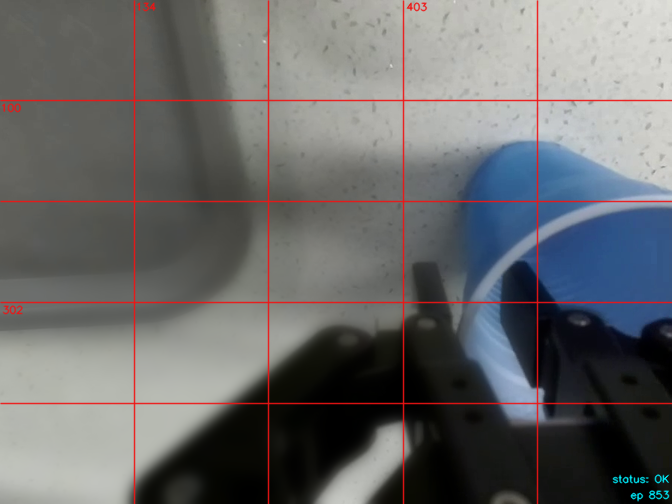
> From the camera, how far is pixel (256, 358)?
29.4 centimeters
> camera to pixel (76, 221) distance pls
26.4 centimeters
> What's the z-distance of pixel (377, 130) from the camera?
23.4 centimeters
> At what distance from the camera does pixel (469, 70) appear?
22.0 centimeters
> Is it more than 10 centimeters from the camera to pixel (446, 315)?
yes
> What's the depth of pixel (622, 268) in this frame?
22.1 centimeters
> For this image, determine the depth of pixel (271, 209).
25.4 centimeters
